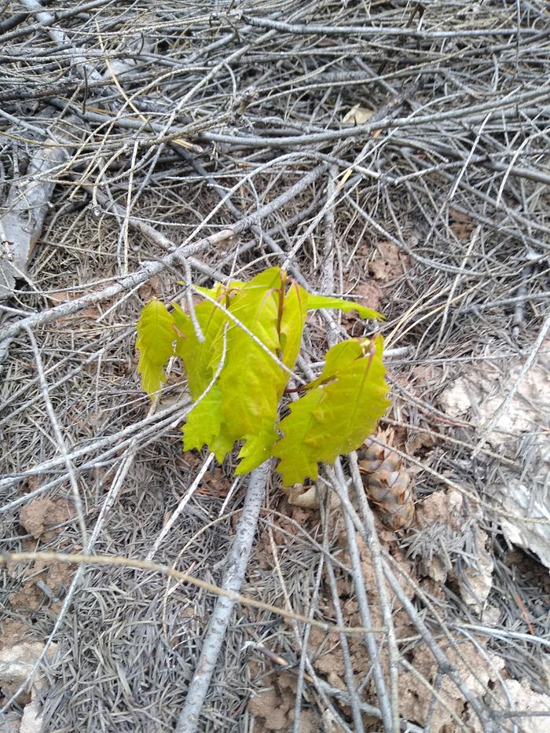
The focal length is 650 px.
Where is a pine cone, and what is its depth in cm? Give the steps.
Location: (387, 483)
Edge pixels: (370, 438), (404, 529)
Size in pixels = √((404 - 370)² + (529 - 438)²) = 97 px
Real size ≈ 5.8 cm
Distance from the camera = focal length · real size / size in pixels = 650 · 5.8 / 97 = 38.9 cm
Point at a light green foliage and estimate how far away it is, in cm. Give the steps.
Location: (264, 375)
Edge pixels: (141, 314), (372, 427)
Size in pixels = √((372 - 141)² + (427 - 314)²) = 257 px
Real size ≈ 12.8 cm
Distance from the camera = focal length · real size / size in pixels = 650 · 12.8 / 257 = 32.4 cm
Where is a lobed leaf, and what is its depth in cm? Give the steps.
Location: (334, 412)
Edge pixels: (284, 482), (383, 341)
Size in pixels = √((383 - 284)² + (482 - 341)²) = 172 px
Real size ≈ 8.5 cm
Distance from the camera = focal length · real size / size in pixels = 650 · 8.5 / 172 = 32.1 cm
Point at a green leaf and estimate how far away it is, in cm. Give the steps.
Location: (252, 360)
Edge pixels: (241, 438), (263, 272)
Size in pixels = √((263 - 241)² + (438 - 272)²) = 167 px
Real size ≈ 8.1 cm
Distance from the camera = focal length · real size / size in pixels = 650 · 8.1 / 167 = 31.5 cm
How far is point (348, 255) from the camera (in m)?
0.496
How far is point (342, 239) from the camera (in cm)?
49.9
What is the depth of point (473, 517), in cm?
39.0
